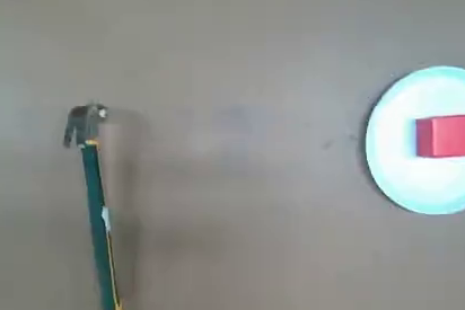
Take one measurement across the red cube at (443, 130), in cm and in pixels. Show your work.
Physical size ≈ 4.8 cm
Edge pixels: (443, 116), (445, 156)
Size in the image = √((445 - 443)² + (156 - 116)²) = 40 px
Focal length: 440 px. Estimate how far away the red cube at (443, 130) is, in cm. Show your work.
Distance = focal length × physical size / size in the image = 440 × 4.8 / 40 = 52.8 cm
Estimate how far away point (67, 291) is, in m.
0.598
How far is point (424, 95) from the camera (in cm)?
54.8
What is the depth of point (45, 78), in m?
0.559
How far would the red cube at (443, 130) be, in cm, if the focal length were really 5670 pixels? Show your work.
Distance = focal length × physical size / size in the image = 5670 × 4.8 / 40 = 680.4 cm
